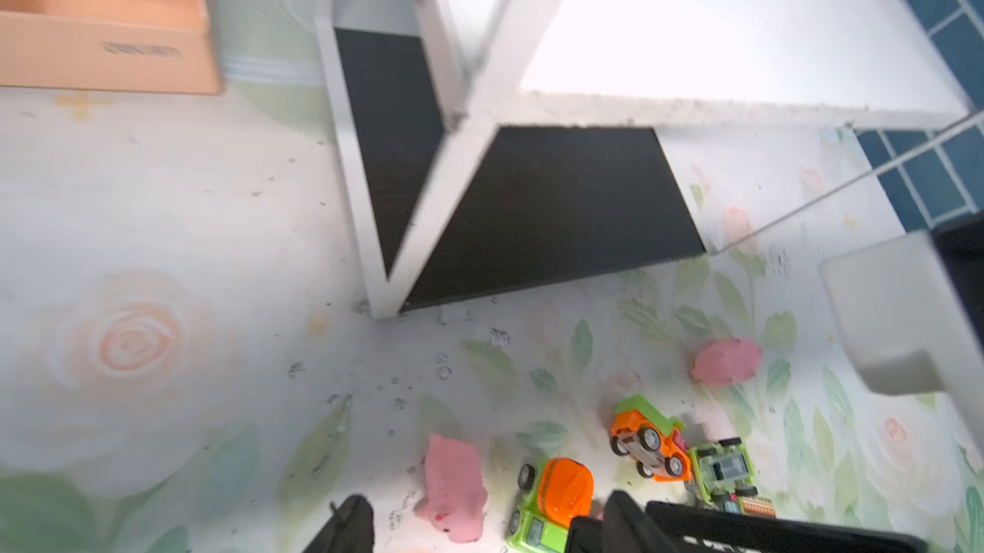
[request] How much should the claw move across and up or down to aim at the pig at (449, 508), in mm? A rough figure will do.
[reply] Left 17 millimeters and down 93 millimeters.
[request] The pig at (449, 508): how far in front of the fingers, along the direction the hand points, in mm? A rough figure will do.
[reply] 61 millimeters.
